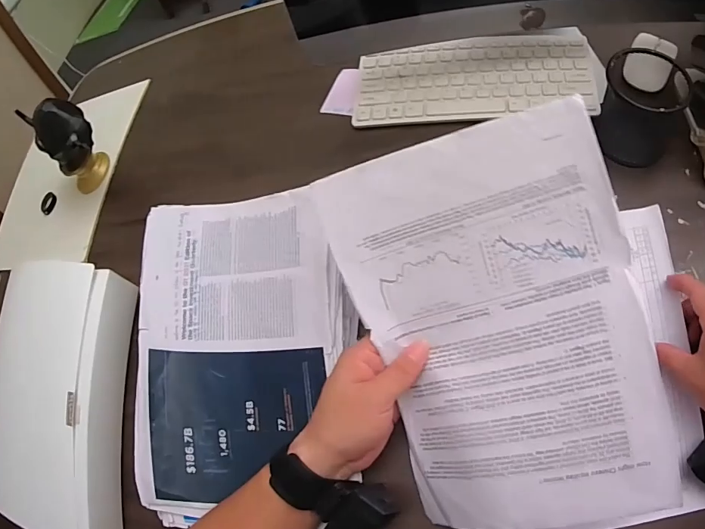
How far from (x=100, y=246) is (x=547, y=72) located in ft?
2.003

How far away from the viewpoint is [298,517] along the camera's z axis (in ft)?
1.051

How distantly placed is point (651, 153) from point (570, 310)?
259mm

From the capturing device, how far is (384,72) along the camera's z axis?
528 millimetres

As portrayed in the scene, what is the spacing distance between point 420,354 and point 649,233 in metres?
0.245

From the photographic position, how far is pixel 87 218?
602 mm

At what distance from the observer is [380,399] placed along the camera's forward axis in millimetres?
332

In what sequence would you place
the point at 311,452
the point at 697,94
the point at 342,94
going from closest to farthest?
the point at 311,452, the point at 697,94, the point at 342,94

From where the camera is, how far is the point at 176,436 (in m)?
0.400

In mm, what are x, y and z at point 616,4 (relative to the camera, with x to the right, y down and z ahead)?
(334, -349, 472)

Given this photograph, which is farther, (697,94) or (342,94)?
(342,94)

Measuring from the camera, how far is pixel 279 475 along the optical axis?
1.066 feet

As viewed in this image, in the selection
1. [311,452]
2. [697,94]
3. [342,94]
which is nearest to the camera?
[311,452]

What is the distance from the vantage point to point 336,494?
32.6cm

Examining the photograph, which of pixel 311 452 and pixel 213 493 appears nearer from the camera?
pixel 311 452

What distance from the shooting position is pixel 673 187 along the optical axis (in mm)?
391

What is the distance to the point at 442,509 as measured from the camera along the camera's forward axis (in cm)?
32.3

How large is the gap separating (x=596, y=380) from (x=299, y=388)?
0.805 ft

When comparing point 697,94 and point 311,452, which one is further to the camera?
point 697,94

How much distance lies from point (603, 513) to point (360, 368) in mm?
201

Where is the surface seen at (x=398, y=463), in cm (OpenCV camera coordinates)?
(3.0, 16.6, 36.4)

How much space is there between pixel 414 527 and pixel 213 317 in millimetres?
261

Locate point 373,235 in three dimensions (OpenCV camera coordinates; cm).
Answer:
(1.6, -2.2, 34.8)
